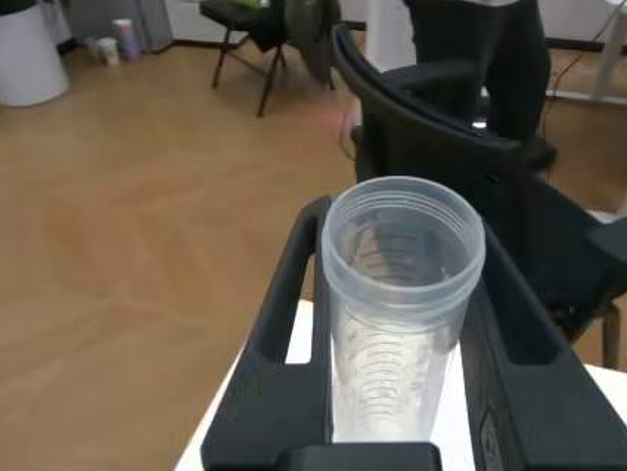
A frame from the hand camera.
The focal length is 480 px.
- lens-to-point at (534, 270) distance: 0.61 meters
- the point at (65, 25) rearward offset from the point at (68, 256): 1.26 meters
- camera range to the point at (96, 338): 1.30 meters
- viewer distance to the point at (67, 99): 2.41 meters
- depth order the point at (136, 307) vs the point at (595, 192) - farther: the point at (595, 192)
